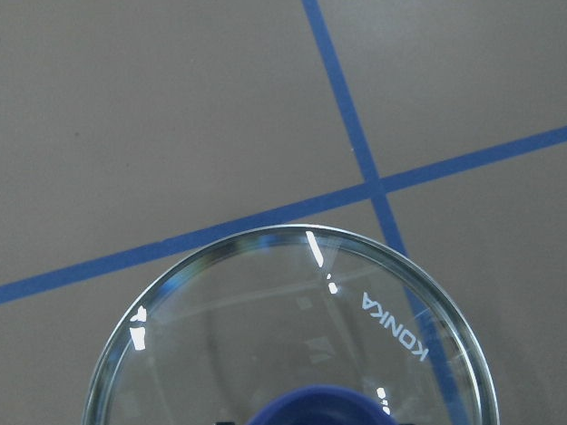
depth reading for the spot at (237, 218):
253 millimeters
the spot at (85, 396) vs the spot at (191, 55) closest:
the spot at (85, 396)
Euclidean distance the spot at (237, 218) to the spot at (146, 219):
54 millimeters
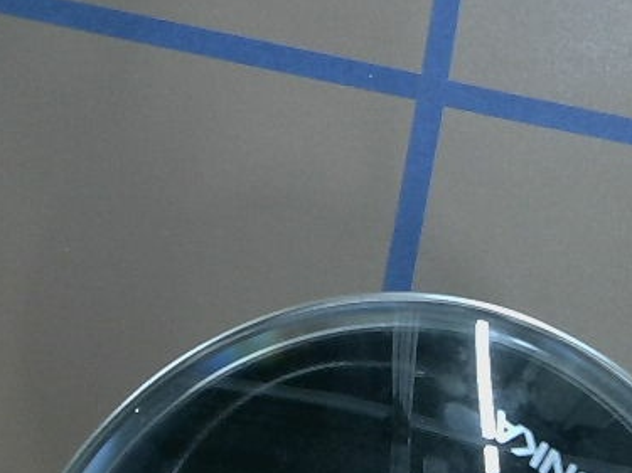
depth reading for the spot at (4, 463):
262 millimeters
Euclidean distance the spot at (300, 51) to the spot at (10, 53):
100 millimeters
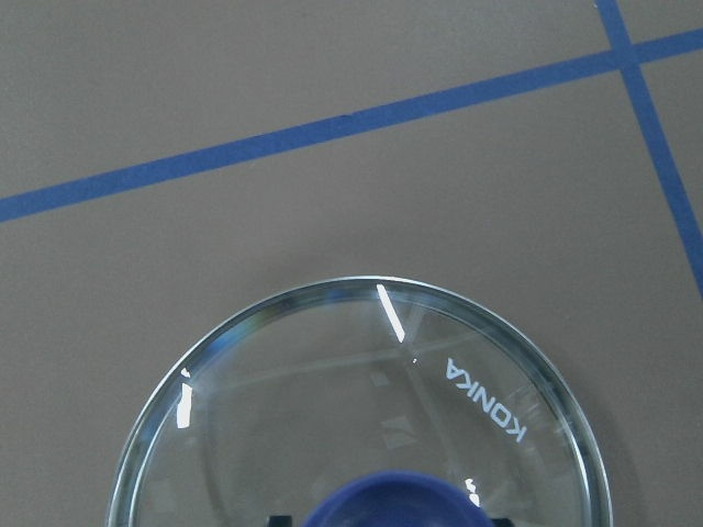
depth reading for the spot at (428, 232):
226 millimeters
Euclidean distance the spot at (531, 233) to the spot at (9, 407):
234 millimeters
